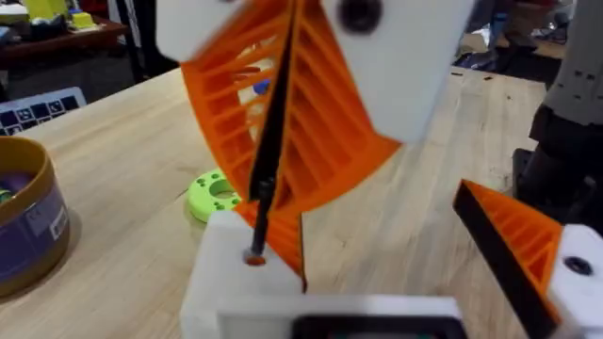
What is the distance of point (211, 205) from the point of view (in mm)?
386

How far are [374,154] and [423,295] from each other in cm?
26.4

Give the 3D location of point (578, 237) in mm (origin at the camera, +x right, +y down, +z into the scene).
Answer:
(124, 29, 152)

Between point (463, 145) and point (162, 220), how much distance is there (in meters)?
0.468

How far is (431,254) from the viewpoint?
14.58 inches

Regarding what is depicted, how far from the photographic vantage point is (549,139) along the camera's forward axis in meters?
0.384

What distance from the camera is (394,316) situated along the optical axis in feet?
0.321

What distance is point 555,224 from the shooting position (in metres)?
0.166

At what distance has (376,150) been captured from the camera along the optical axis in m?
0.115

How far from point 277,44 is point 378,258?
11.55 inches

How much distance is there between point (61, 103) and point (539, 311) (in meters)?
1.649

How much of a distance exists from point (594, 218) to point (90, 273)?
0.557 metres

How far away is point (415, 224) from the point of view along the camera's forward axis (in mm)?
407

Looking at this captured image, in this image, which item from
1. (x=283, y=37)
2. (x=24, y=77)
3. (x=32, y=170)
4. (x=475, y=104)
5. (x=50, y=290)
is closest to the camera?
(x=283, y=37)

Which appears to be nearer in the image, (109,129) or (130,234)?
(130,234)

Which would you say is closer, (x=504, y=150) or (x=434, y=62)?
(x=434, y=62)

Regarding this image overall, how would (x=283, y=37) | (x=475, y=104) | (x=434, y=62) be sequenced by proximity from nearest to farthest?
(x=434, y=62)
(x=283, y=37)
(x=475, y=104)

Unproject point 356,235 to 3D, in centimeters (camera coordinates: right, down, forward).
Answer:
(6.5, 7.1, 38.8)

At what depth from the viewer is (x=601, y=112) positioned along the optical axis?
1.106 ft

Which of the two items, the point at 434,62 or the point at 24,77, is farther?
the point at 24,77

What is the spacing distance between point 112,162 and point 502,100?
2.438 feet

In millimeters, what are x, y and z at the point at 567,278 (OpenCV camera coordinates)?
(104, 41, 133)

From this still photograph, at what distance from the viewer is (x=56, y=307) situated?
303 mm
